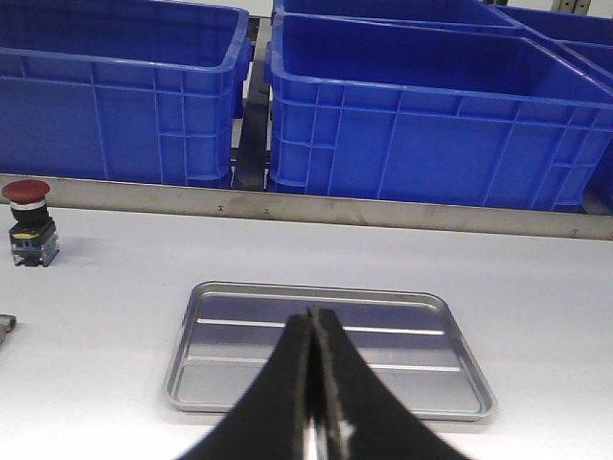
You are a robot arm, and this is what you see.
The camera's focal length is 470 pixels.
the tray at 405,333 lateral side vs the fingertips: right
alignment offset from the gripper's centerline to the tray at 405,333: right by 8.5 cm, then down by 16.8 cm
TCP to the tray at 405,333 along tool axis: 25.6 cm
